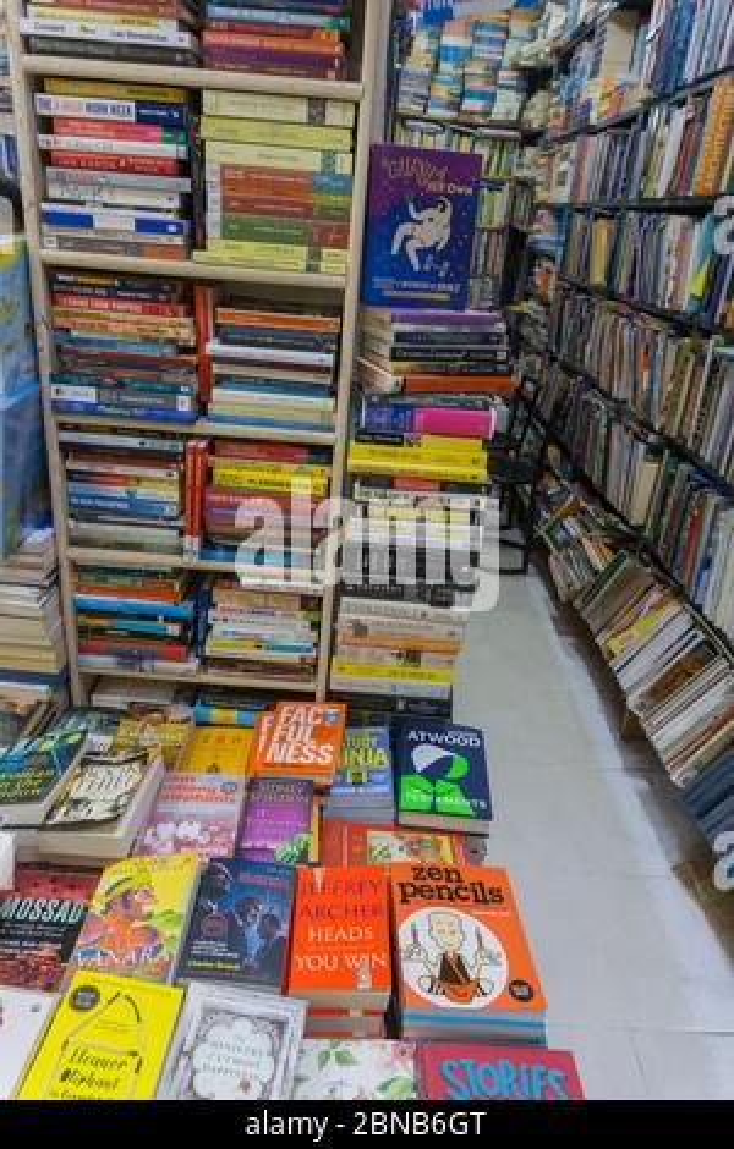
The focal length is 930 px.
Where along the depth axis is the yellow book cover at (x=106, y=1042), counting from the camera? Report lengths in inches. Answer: Approx. 36.3 inches.
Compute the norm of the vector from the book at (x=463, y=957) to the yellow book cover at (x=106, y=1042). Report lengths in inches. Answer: Approx. 15.5 inches.
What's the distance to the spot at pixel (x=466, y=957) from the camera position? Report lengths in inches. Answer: Approx. 41.7 inches.
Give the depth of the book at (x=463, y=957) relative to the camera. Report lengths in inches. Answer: Approx. 41.7 inches.
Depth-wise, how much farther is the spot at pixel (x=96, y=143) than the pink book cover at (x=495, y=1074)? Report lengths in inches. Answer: Approx. 10.9 inches.
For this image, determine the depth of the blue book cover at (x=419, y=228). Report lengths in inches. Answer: Approx. 51.1 inches.
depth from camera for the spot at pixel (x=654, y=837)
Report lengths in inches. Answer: Approx. 64.6 inches.
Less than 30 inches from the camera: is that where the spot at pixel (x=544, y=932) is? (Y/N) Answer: N.
